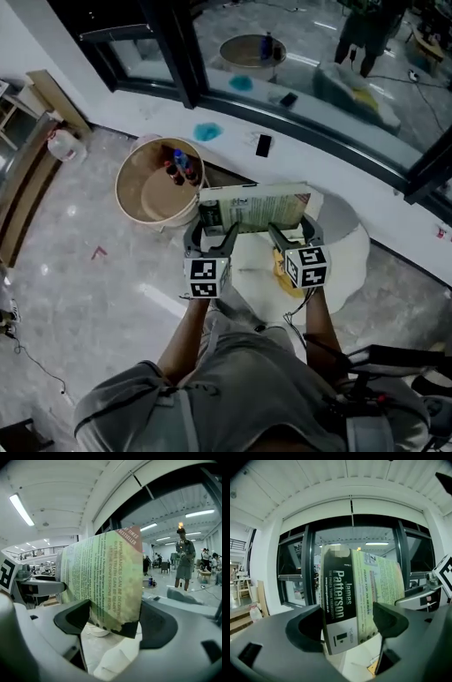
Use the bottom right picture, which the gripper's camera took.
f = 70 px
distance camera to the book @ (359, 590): 10.0 centimeters
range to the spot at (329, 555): 10.5 centimeters
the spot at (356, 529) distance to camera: 232.9 centimeters
